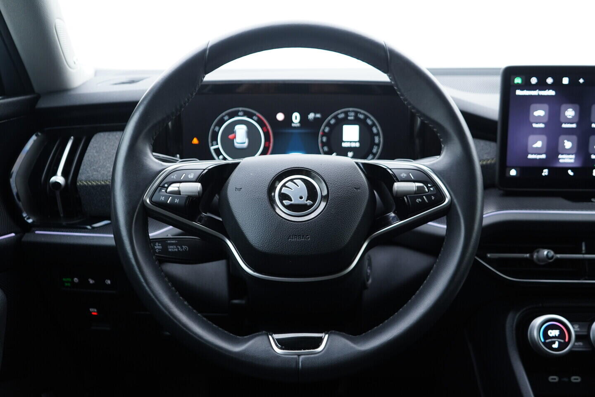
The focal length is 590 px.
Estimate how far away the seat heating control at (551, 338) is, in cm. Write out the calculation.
Edges: (527, 335), (575, 335)
Physical span ≈ 5.4 cm
Span in the image = 575 - 527 = 48 px
Distance from the camera = focal length × physical span / span in the image = 590 × 5.4 / 48 = 66.4 cm
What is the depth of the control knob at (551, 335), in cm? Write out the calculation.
Edges: (527, 335), (575, 335)
Physical span ≈ 5.5 cm
Span in the image = 575 - 527 = 48 px
Distance from the camera = focal length × physical span / span in the image = 590 × 5.5 / 48 = 67.6 cm
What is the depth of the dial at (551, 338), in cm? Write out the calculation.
Edges: (527, 335), (574, 335)
Physical span ≈ 5.4 cm
Span in the image = 574 - 527 = 47 px
Distance from the camera = focal length × physical span / span in the image = 590 × 5.4 / 47 = 67.8 cm
